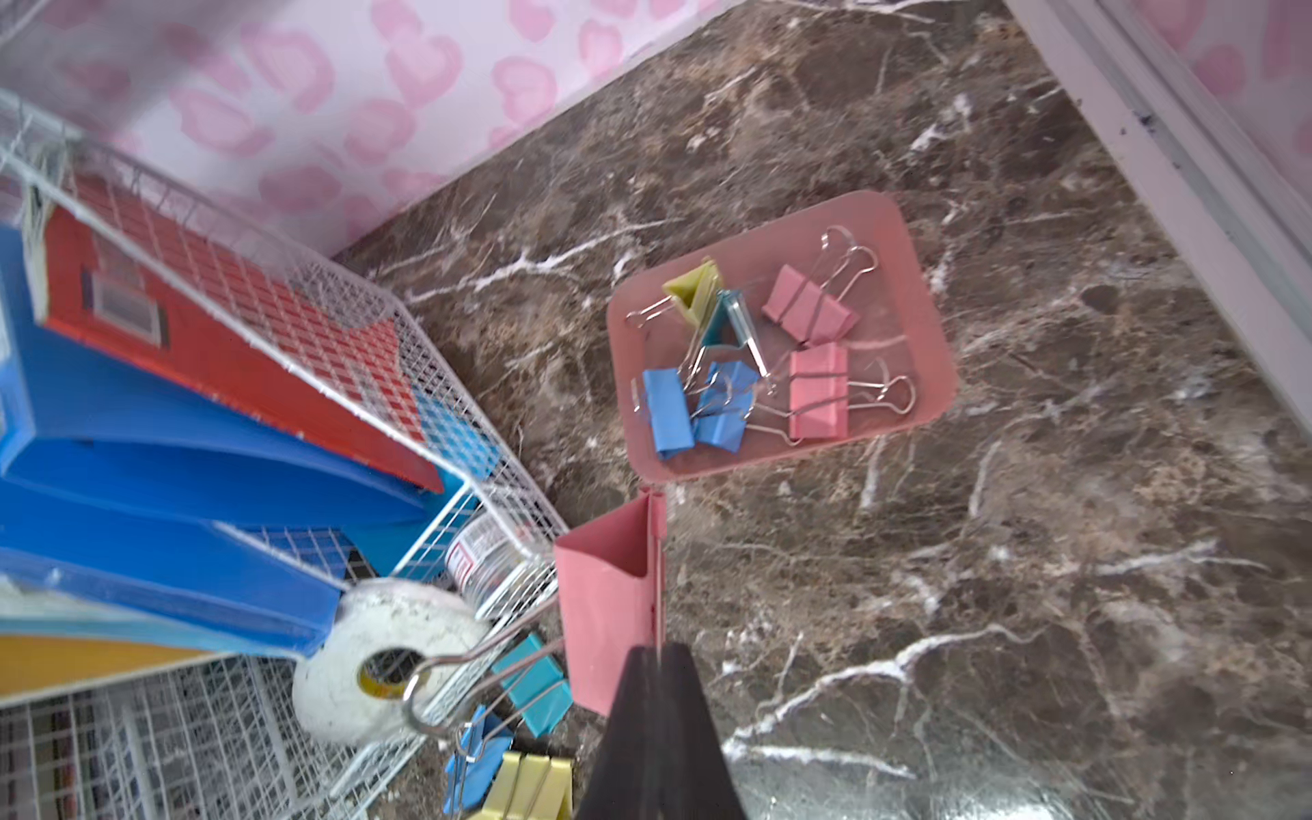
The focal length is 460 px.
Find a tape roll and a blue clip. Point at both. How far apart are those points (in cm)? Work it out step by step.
Tape roll: at (393, 613), depth ≈ 27.6 cm
Blue clip: at (726, 397), depth ≈ 28.6 cm
Gap in the image plane ≈ 23.5 cm
Depth gap = 28.6 − 27.6 = 1.0 cm
Total distance = √(gap in the image plane² + depth gap²) = √(23.5² + 1.0²) = 23.5 cm
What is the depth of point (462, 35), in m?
0.382
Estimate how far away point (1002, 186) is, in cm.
27.8
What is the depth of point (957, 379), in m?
0.266
